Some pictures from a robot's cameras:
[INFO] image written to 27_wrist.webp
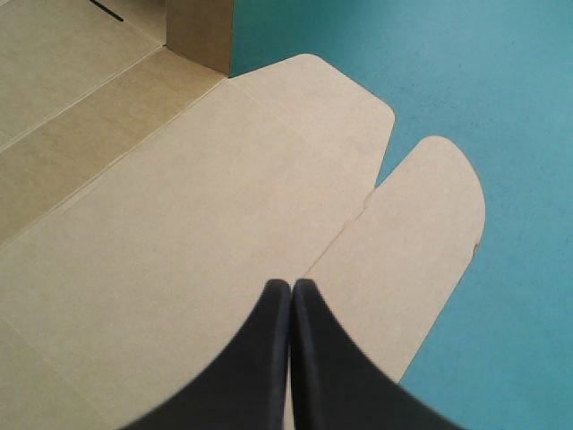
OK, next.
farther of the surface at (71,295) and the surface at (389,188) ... the surface at (389,188)
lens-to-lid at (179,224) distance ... 36.6 cm
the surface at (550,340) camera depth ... 34.2 cm
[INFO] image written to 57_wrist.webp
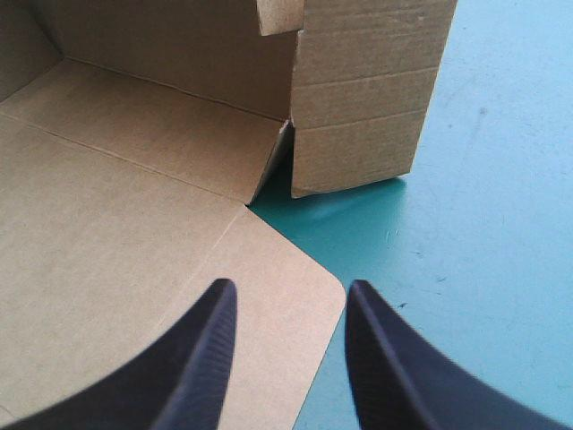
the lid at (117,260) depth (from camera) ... 30.2 cm
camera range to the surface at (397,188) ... 34.3 cm
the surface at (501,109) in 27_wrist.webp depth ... 47.3 cm
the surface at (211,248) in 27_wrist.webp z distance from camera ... 35.7 cm
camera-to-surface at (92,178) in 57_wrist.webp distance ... 35.1 cm
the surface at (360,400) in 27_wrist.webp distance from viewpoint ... 6.7 cm
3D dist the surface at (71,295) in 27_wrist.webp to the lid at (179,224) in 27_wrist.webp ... 9.3 cm
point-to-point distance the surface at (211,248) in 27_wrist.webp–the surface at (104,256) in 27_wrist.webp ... 8.1 cm
